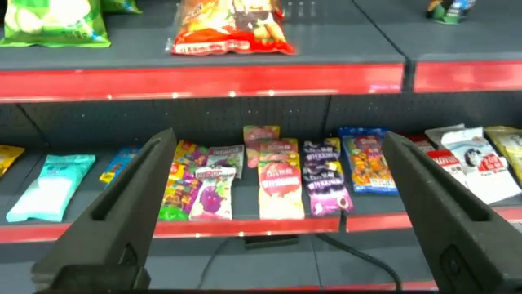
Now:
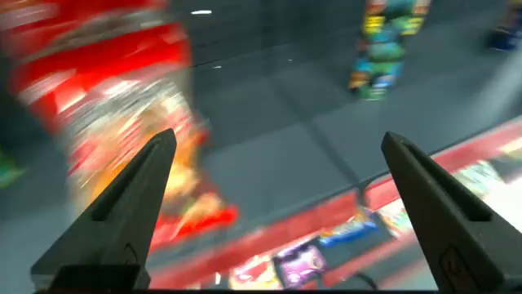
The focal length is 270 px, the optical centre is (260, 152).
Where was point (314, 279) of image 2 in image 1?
[337, 216]
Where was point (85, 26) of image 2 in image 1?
out of view
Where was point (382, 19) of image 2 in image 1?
out of view
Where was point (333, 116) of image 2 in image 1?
[400, 26]
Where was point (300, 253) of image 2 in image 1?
[330, 190]
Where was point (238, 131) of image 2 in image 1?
[312, 20]
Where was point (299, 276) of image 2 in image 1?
[324, 207]
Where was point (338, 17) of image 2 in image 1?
out of view
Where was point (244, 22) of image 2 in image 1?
out of view
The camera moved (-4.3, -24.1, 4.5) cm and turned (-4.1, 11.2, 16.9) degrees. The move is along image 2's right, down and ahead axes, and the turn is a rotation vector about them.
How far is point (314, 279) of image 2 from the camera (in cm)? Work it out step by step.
Same point in image 1: (337, 216)
Lens distortion: small
Without the rotation = (337, 216) rotated by (4.1, -11.2, -16.9) degrees = (294, 178)
Parallax in y = 178 - 279 = -101 px
Pixels from centre = 178 - 152 = 26 px
Depth = (focal length · move down - pixels from centre · move ahead) / parallax = (270 · (-24.1) - 26 · 4.5) / (-101) = (-6507 - 117) / (-101) = -6624 / (-101) = 65.6 cm
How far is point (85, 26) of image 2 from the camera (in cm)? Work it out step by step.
Same point in image 1: out of view, so can't triangulate
Depth ≈ 32.6 cm
